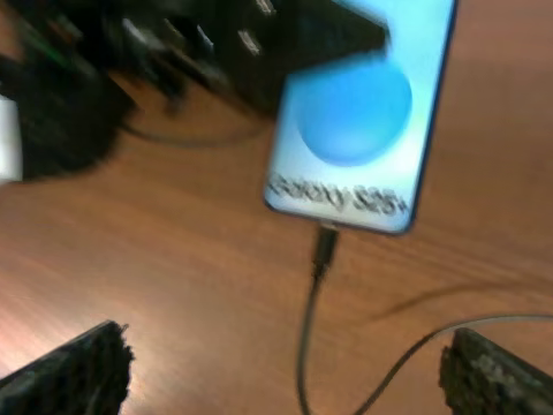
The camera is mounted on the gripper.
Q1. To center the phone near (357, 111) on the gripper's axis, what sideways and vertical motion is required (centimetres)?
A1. right: 3.2, up: 3.8

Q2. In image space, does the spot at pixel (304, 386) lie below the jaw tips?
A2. yes

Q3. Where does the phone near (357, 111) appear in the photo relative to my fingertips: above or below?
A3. above

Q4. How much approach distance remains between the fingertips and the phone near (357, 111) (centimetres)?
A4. 10.9

